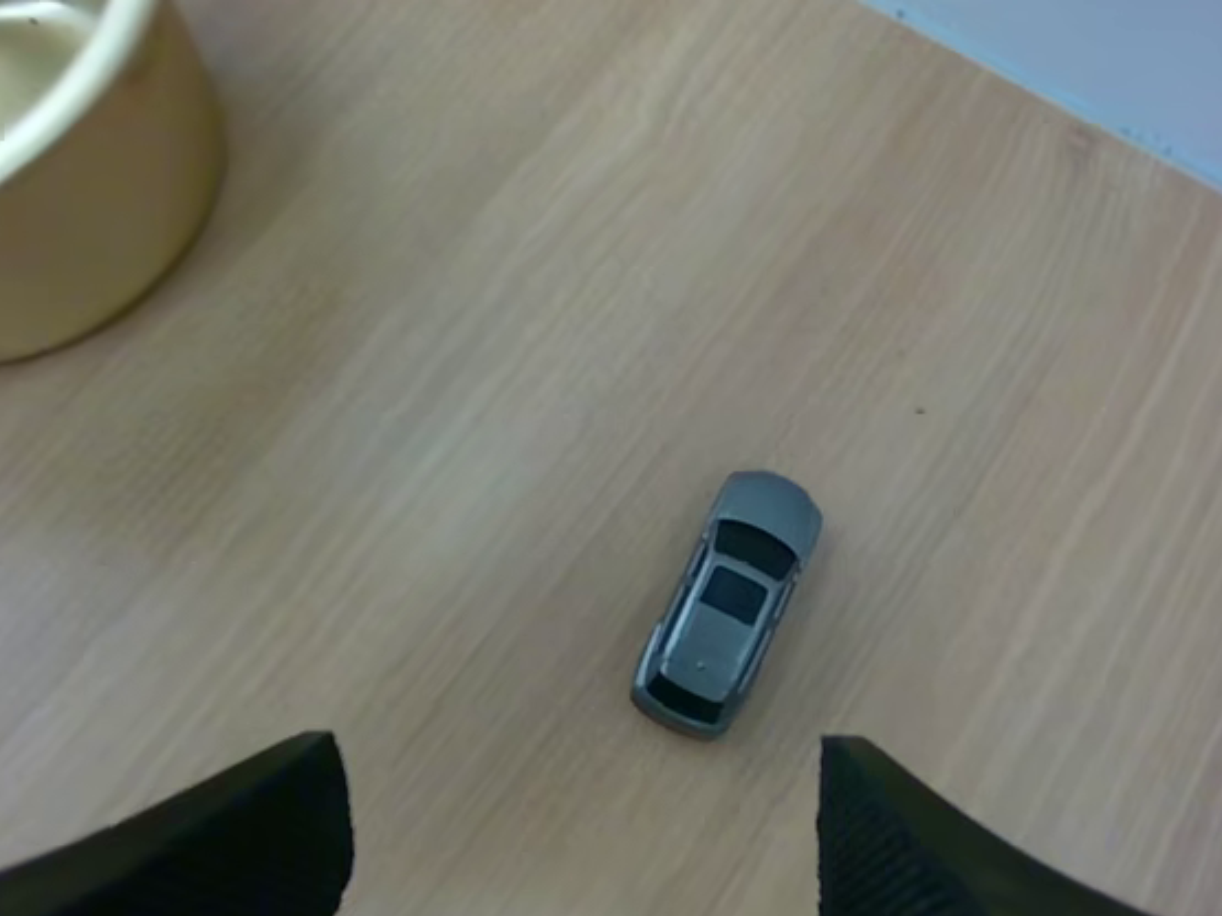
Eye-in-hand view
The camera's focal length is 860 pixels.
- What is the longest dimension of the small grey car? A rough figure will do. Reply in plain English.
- From one end to the other, the small grey car is roughly 0.07 m.
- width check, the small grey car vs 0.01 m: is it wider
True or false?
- true
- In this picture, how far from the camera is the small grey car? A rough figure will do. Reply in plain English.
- The estimated depth of the small grey car from the camera is 0.19 m.
